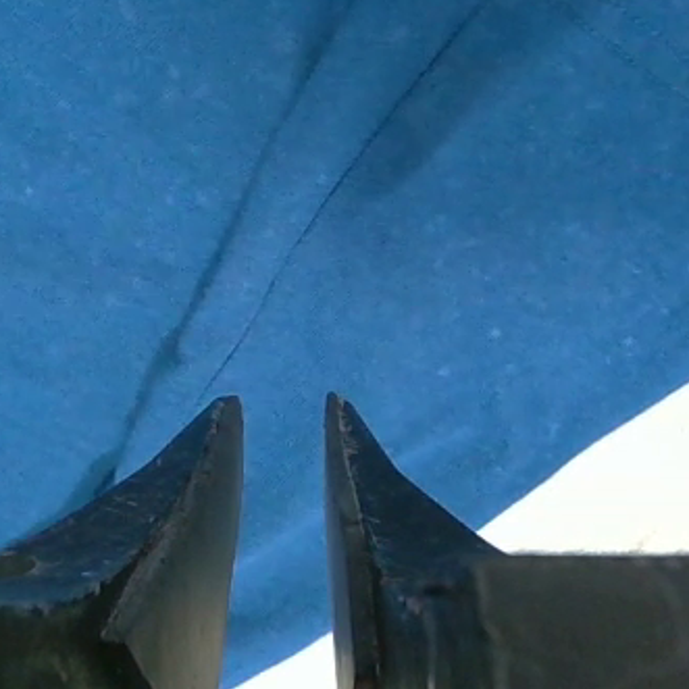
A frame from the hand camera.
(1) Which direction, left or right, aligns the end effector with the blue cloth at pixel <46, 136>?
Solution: Left
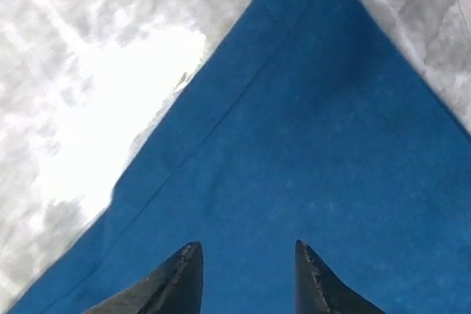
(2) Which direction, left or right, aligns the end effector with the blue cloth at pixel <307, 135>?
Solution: Right
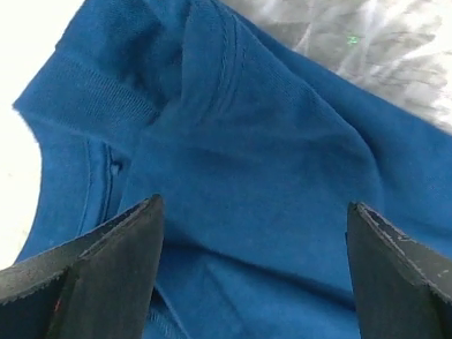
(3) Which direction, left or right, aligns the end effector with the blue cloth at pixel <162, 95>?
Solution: Left
